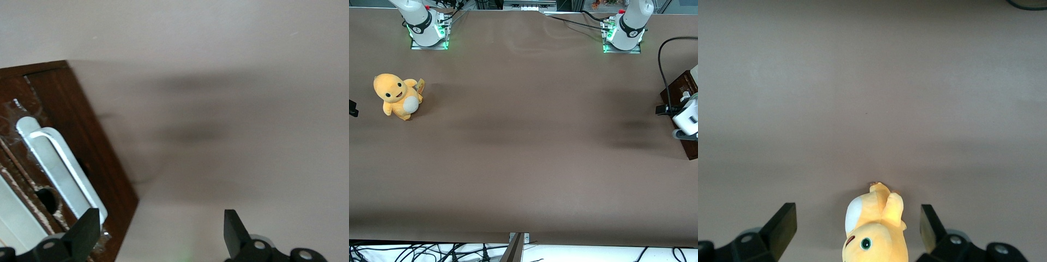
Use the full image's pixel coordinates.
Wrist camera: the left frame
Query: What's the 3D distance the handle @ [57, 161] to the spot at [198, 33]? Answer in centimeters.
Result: 30.2 cm.
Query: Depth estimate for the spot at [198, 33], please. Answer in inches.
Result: 13.8 in.
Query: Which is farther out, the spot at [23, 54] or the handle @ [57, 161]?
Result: The spot at [23, 54].
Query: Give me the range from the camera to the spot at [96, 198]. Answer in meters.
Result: 0.328 m.
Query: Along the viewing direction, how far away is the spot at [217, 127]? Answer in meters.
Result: 0.423 m.
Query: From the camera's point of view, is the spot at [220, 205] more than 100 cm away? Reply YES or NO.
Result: NO.
